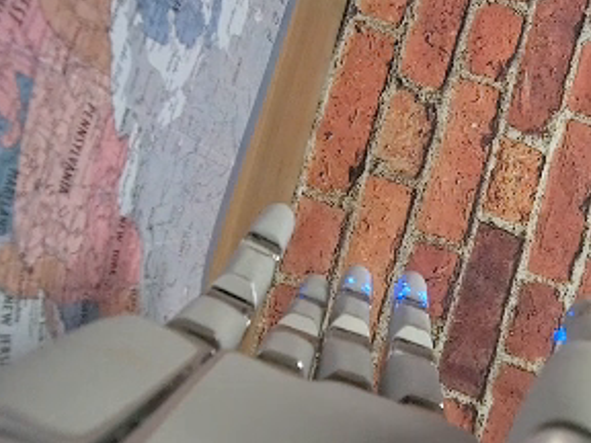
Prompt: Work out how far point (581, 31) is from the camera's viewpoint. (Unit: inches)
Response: 20.2

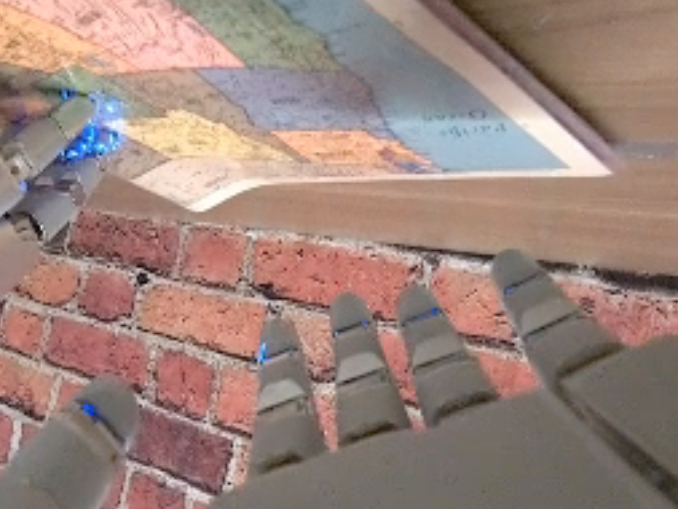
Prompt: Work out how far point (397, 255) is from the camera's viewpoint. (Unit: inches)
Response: 23.0

